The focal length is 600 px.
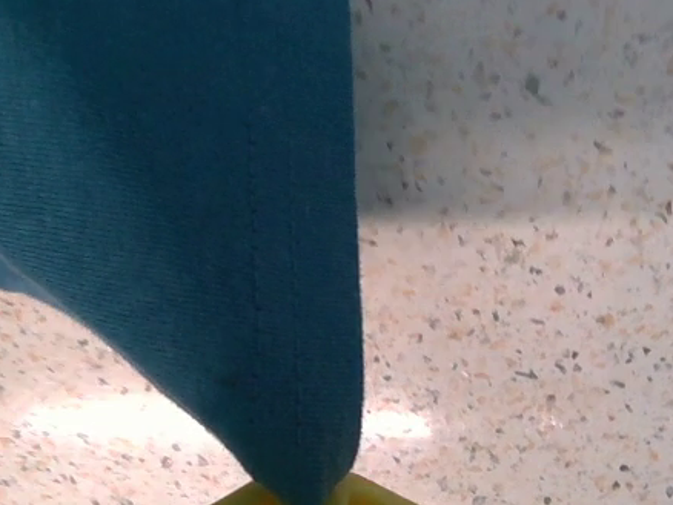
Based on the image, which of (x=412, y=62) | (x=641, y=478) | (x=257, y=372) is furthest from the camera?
(x=641, y=478)

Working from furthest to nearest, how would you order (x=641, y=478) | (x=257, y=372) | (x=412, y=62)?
(x=641, y=478) > (x=412, y=62) > (x=257, y=372)

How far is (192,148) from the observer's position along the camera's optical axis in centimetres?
9.8

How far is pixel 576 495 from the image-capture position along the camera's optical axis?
0.158m

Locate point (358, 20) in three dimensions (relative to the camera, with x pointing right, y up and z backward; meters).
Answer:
(0.005, 0.049, -0.130)

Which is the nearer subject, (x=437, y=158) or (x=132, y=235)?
(x=132, y=235)

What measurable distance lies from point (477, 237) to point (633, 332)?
1.79 inches

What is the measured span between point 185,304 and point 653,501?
139mm

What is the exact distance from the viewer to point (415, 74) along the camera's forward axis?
0.132 m

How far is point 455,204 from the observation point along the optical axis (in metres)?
0.139

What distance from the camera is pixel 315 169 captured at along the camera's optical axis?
94mm

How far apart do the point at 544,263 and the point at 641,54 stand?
4.8cm

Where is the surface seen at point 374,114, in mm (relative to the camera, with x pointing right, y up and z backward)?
(8, 30, -135)

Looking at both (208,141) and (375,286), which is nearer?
(208,141)

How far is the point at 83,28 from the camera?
0.103m

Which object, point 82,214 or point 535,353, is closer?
point 82,214

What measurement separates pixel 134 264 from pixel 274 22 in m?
0.046

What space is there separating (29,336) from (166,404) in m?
0.039

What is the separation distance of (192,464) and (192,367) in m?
0.082

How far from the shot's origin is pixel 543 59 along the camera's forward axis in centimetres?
13.1

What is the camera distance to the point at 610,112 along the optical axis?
0.134 m

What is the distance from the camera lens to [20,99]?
9.9 centimetres

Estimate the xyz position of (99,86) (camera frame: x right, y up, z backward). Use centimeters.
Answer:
(-4.0, 2.8, -10.1)
